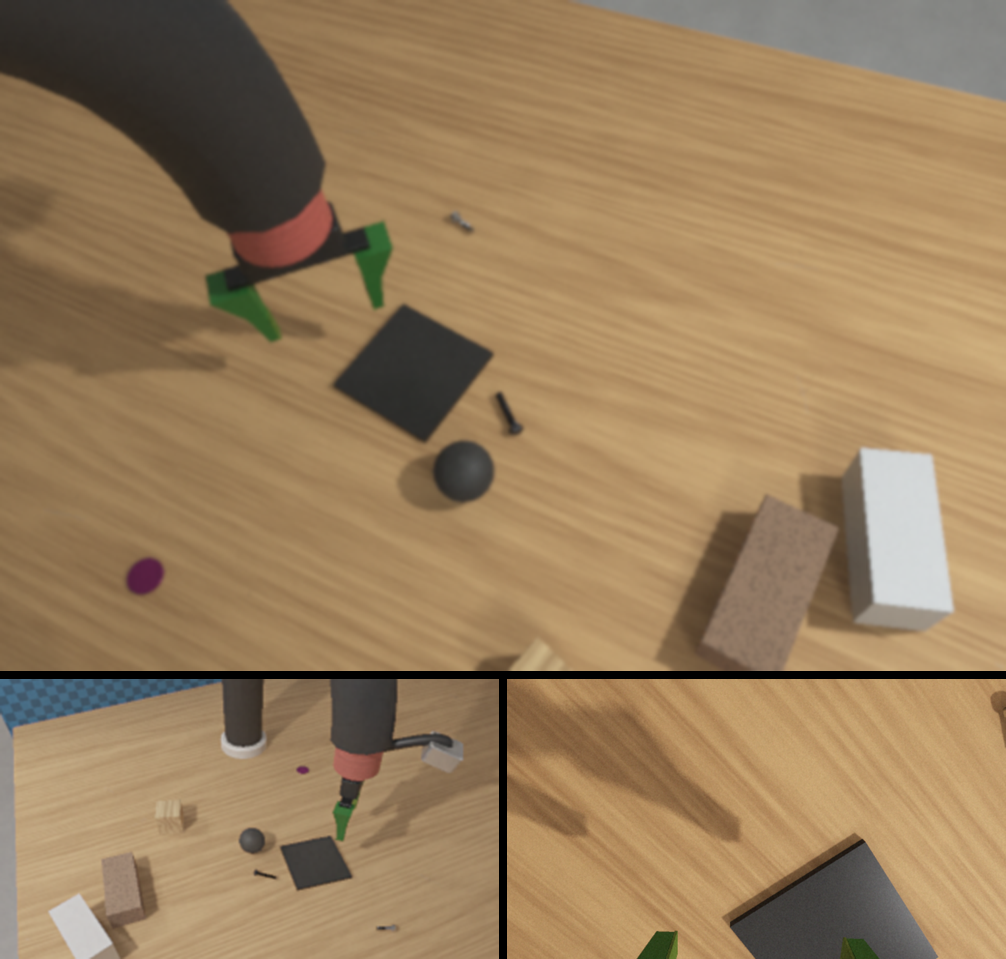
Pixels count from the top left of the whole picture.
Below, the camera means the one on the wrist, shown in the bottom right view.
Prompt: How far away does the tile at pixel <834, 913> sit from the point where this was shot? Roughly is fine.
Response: about 19 cm

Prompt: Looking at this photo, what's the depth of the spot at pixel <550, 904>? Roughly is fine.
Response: about 19 cm

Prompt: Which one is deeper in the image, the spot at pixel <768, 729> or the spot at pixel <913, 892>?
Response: the spot at pixel <913, 892>

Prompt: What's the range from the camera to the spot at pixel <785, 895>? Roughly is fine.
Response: about 19 cm

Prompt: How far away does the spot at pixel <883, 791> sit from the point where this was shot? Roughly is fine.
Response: about 18 cm

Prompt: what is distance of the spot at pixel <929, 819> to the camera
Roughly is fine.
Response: about 19 cm

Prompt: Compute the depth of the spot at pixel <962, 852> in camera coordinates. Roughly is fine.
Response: about 19 cm

